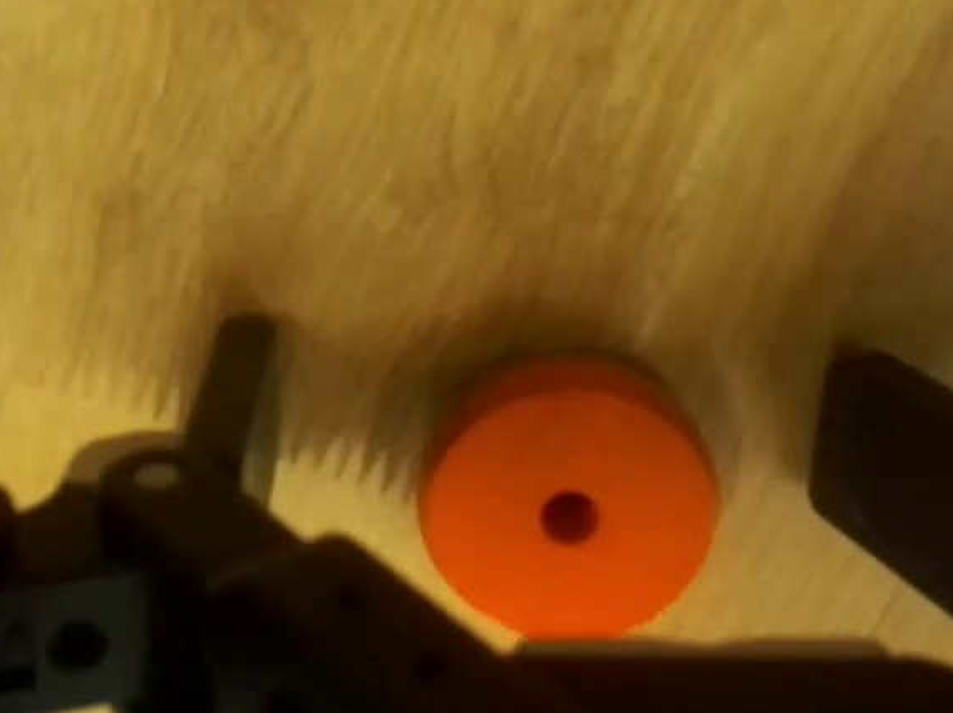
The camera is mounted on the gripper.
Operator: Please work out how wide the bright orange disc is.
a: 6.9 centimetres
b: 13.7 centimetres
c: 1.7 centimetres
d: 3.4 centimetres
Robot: d
